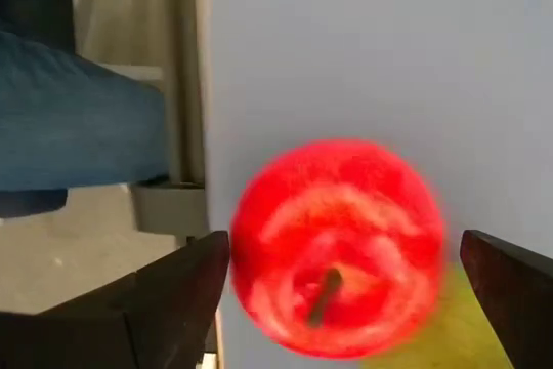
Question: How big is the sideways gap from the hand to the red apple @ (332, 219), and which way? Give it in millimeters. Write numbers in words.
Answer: five millimetres left

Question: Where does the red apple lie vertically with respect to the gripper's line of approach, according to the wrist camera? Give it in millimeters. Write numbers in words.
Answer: thirteen millimetres up

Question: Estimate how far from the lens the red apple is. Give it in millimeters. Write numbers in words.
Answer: ninety-six millimetres

